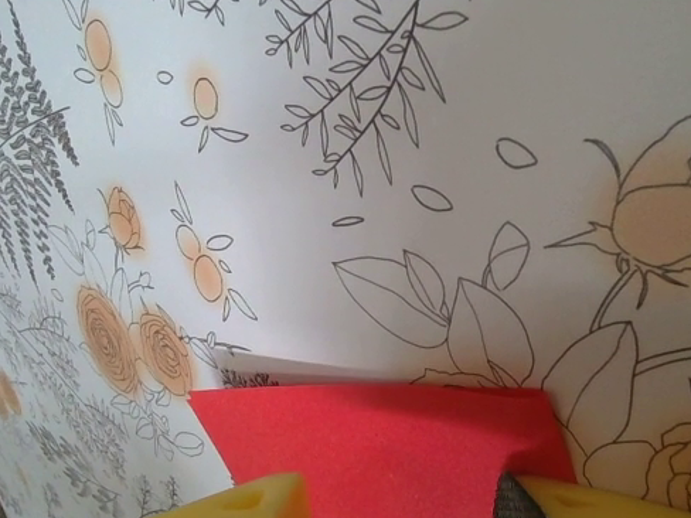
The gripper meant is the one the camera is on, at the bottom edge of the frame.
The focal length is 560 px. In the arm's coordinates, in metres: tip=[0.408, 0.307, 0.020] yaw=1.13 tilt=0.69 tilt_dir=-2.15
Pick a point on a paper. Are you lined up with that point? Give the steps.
Paper: at (388, 462)
Where the gripper would land, going straight down: (443, 468)
Gap right in the image: about -0.013 m
Gap up in the image: about -0.005 m
Image right, in the arm's axes = (cos(yaw), sin(yaw)) = (cos(1.13), sin(1.13)) = (0.427, 0.904)
Image up, in the arm's axes = (-sin(yaw), cos(yaw)) = (-0.904, 0.427)
Move = gap right * image right + gap up * image up = -0.013 * (0.427, 0.904) + (-0.005) * (-0.904, 0.427) = (-0.001, -0.014) m
Goal = tip + move = (0.408, 0.307) + (-0.001, -0.014) = (0.407, 0.293) m
Distance to move = sqrt((-0.001)^2 + (-0.014)^2) = 0.014 m
Lined up (within 0.02 m)? 0.014 < 0.02, so yes
